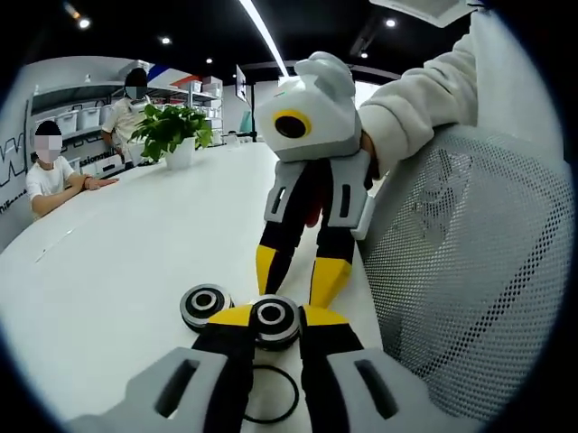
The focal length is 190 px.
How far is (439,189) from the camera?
153 mm

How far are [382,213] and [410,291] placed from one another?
0.390 ft

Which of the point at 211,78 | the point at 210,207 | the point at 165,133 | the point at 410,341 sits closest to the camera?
the point at 410,341

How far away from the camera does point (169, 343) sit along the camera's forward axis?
0.339ft

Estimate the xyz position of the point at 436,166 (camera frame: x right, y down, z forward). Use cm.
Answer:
(17.6, -6.2, 16.3)

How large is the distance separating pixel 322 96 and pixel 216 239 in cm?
20.6

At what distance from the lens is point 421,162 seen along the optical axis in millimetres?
187

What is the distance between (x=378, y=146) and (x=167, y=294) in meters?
0.27

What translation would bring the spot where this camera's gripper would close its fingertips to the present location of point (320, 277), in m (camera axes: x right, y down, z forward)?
(0.020, -0.020, 0.007)

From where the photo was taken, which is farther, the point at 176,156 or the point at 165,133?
the point at 176,156

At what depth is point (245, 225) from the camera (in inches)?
10.63

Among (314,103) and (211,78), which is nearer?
(314,103)

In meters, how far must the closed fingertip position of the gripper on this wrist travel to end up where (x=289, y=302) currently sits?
0.01

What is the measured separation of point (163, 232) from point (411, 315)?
328 mm

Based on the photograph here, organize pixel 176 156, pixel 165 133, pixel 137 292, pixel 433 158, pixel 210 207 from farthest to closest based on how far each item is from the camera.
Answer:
pixel 176 156
pixel 165 133
pixel 210 207
pixel 433 158
pixel 137 292

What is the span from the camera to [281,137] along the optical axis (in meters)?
0.14

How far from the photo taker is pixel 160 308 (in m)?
0.13

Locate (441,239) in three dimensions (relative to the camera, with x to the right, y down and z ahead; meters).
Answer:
(0.147, 0.019, 0.134)

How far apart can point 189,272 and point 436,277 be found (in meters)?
0.24

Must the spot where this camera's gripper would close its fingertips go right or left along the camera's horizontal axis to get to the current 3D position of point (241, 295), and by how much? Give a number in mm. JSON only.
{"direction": "left", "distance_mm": 42}

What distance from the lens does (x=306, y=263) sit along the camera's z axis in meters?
0.20

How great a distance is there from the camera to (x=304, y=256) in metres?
0.21

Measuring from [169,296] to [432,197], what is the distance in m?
0.29

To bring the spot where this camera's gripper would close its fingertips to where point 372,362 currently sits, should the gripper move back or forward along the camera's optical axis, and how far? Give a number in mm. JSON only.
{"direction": "back", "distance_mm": 66}

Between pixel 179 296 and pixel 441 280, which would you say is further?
pixel 179 296

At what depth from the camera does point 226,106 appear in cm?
461.2

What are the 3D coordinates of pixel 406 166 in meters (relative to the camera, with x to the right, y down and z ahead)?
(0.162, -0.071, 0.209)
